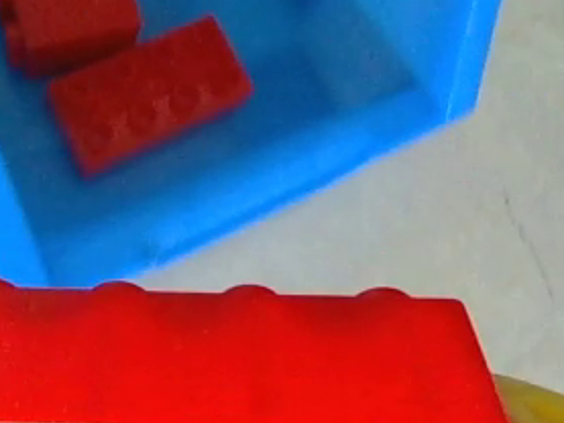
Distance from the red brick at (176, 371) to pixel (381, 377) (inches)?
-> 0.8 inches.
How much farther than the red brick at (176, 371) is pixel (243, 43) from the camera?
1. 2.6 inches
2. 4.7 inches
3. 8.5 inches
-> 3. 8.5 inches
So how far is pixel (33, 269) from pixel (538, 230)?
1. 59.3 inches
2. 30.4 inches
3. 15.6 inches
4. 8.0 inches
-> 4. 8.0 inches
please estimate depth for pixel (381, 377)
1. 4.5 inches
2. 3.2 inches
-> 2. 3.2 inches
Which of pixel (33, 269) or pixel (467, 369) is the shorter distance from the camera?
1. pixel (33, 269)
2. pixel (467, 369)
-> 2. pixel (467, 369)
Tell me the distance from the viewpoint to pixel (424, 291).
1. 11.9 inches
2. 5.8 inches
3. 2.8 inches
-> 1. 11.9 inches
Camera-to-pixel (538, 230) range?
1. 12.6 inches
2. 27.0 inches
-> 1. 12.6 inches
